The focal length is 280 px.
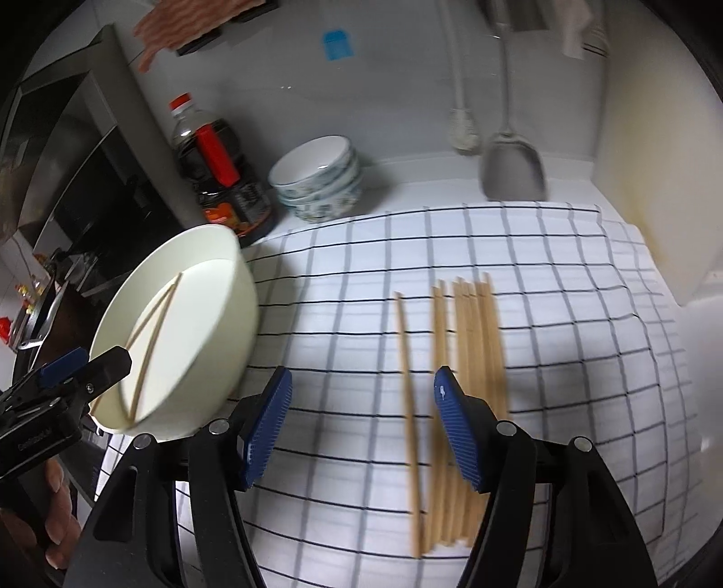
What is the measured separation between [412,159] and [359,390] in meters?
0.339

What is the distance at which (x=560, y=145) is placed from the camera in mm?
303

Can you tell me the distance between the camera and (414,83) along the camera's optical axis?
279mm

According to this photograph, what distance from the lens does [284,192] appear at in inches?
12.31

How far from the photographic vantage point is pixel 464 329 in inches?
9.33

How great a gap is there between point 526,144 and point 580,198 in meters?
0.145

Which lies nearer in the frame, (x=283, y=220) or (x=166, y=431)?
(x=166, y=431)

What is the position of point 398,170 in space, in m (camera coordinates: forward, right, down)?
(0.390, 0.055, -0.214)

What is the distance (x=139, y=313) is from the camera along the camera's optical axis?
13.45 inches

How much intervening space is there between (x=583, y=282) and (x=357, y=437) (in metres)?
0.277

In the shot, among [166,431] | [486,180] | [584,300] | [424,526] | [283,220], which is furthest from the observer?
[283,220]

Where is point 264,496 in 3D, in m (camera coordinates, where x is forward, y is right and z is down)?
(0.187, -0.084, 0.160)

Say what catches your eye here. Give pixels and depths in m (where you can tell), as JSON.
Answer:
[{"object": "small blue hook", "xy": [337, 44]}, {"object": "white tabletop", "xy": [425, 193], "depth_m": 0.379}, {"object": "checked cloth", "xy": [565, 316], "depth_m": 0.217}, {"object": "pale grey wall", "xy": [384, 90], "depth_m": 0.293}, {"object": "dark cooker hood", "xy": [90, 149]}, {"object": "white board", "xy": [654, 181]}]

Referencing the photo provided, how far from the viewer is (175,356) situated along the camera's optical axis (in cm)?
27.6

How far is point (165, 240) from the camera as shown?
1.392 feet

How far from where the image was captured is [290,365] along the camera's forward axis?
0.853 ft

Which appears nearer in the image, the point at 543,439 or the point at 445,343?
the point at 543,439

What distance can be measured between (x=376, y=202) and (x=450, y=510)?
384 mm
